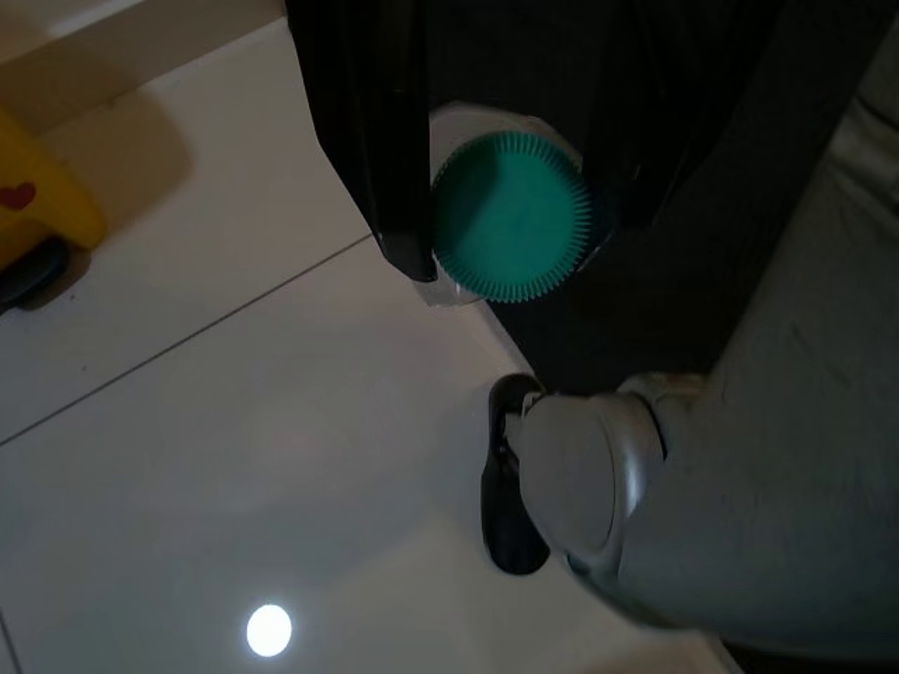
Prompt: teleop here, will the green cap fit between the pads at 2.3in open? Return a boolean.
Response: true

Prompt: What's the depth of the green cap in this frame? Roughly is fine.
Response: 4in

